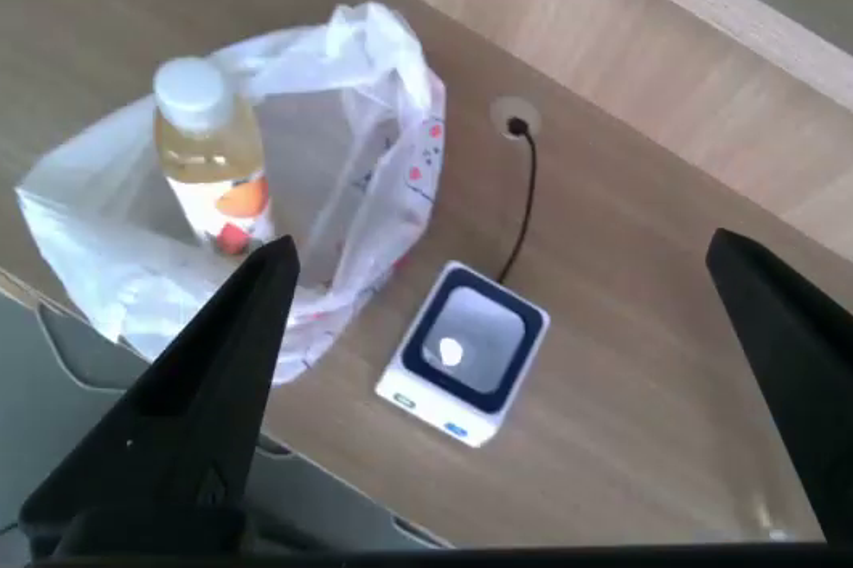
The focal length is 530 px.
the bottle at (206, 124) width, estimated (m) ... 0.064
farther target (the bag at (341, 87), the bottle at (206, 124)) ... bag
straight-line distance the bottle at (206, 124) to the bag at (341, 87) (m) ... 0.193
